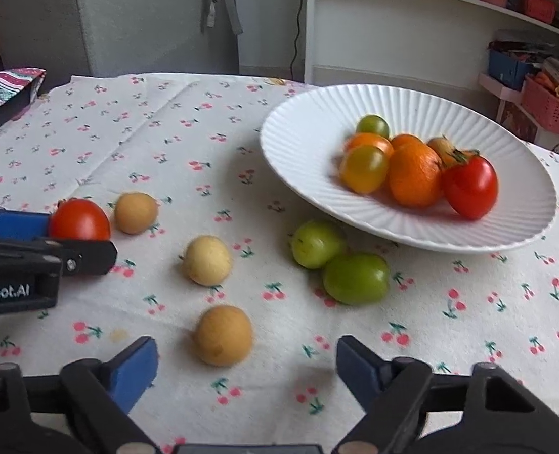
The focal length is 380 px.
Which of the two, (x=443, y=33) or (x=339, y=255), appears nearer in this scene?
(x=339, y=255)

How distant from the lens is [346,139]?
0.935 ft

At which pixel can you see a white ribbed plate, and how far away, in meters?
(300, 135), 0.263 meters

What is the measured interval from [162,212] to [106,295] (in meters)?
0.072

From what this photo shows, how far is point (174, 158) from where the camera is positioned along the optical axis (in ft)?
0.944

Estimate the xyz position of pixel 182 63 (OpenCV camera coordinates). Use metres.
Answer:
(-0.194, -0.343, 0.714)

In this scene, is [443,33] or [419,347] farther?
[443,33]

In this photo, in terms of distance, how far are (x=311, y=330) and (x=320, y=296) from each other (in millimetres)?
21

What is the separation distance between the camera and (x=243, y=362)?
15.9 cm

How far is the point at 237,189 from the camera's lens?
0.840ft

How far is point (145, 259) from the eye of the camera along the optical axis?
20.5 centimetres

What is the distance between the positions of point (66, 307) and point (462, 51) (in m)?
1.387

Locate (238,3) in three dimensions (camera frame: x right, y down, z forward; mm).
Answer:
(-117, -739, 1076)

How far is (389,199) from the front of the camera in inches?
9.43

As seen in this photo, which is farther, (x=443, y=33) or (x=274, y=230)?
(x=443, y=33)

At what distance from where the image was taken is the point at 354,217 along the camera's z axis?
179 mm

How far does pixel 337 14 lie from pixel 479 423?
1301mm

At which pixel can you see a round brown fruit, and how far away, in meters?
[224, 334], 0.148 meters

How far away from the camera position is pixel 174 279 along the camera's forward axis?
0.194m
